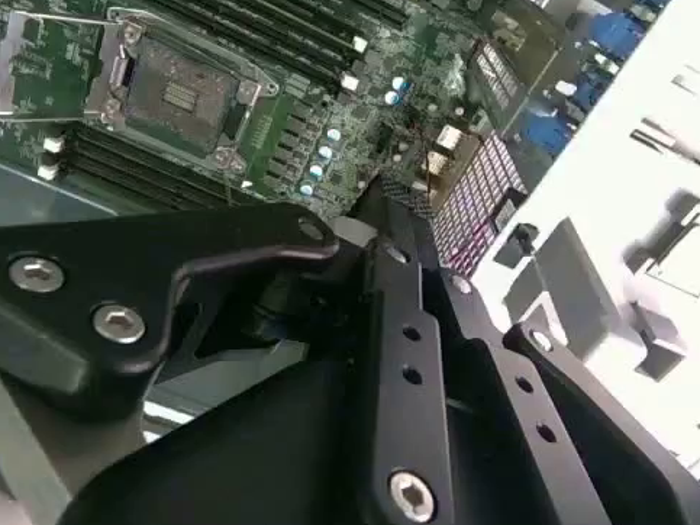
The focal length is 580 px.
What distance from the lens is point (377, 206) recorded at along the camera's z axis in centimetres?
15.7

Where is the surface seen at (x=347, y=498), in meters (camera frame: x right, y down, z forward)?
(0.000, 0.026, 0.065)

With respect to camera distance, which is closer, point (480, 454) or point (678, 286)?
point (480, 454)

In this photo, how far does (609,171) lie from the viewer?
365 millimetres

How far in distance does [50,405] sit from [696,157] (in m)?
0.395

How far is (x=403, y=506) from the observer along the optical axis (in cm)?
6.4

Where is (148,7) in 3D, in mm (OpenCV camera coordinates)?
(-113, -142, 315)

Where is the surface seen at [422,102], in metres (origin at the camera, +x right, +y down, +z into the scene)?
(0.043, -0.096, 0.339)

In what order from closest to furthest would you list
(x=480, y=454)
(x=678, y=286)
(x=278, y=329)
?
(x=480, y=454), (x=278, y=329), (x=678, y=286)

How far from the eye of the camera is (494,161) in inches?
11.05

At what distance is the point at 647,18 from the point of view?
7.31 inches

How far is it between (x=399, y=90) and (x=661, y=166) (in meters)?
0.178

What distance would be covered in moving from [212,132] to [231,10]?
74mm

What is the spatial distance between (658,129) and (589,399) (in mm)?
299

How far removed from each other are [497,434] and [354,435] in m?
0.028

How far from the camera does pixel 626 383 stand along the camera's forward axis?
1.562ft

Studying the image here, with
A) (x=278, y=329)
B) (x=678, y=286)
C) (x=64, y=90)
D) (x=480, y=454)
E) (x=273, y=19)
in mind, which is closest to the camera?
(x=480, y=454)

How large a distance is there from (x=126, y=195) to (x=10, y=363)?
0.336 meters

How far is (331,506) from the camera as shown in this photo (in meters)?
0.069

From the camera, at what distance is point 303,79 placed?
1.097 ft

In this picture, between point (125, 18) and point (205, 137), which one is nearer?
point (125, 18)

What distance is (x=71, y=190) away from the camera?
378 mm

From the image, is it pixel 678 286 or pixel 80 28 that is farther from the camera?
pixel 678 286
